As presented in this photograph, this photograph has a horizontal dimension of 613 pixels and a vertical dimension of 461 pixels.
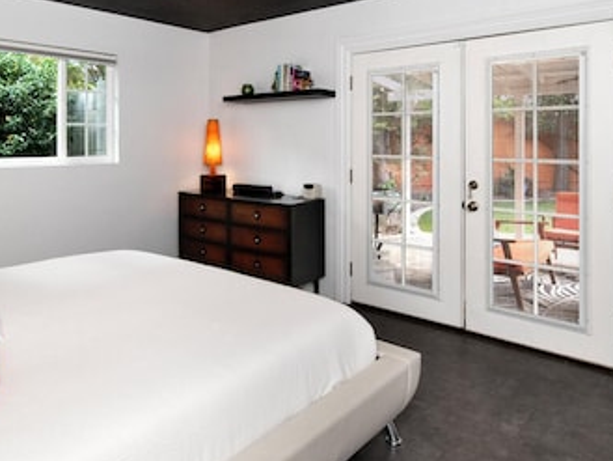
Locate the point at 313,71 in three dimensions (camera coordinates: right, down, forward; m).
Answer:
(0.05, -1.25, 4.22)

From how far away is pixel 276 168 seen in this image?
15.0ft

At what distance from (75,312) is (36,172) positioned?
221 cm

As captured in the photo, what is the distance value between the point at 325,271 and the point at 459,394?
5.71 ft

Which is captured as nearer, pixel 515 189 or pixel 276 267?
pixel 515 189

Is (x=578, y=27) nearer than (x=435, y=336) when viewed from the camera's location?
Yes

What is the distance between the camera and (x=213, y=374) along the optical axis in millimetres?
1578

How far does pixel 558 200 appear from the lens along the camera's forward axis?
3244 millimetres

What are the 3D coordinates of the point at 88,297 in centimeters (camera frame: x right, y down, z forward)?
(-88, 27, 218)

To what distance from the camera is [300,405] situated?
1803mm

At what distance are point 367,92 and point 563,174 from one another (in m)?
1.47

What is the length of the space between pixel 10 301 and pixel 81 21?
264 cm

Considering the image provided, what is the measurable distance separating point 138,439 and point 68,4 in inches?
141

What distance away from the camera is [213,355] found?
1.68 metres

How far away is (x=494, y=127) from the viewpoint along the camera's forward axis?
3427mm

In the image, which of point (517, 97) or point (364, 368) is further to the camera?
point (517, 97)

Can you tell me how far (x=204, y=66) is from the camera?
16.0ft

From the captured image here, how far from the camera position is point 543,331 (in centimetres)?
337

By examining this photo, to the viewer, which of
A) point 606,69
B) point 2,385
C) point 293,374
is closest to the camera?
point 2,385

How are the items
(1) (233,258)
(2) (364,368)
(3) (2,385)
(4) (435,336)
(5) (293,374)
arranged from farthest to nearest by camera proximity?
1. (1) (233,258)
2. (4) (435,336)
3. (2) (364,368)
4. (5) (293,374)
5. (3) (2,385)

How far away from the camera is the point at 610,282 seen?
10.2 feet

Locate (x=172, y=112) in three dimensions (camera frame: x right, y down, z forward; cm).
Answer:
(-117, -103, 464)

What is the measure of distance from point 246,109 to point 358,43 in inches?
48.2
